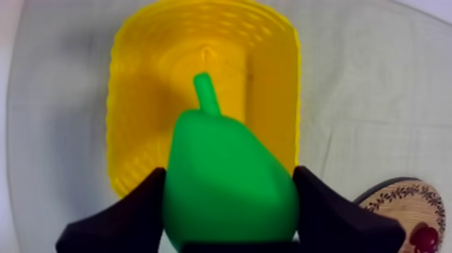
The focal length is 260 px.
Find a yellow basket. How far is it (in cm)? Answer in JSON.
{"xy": [227, 38], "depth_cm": 32.6}
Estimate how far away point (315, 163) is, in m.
0.364
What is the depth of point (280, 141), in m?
0.275
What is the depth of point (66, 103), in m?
0.336
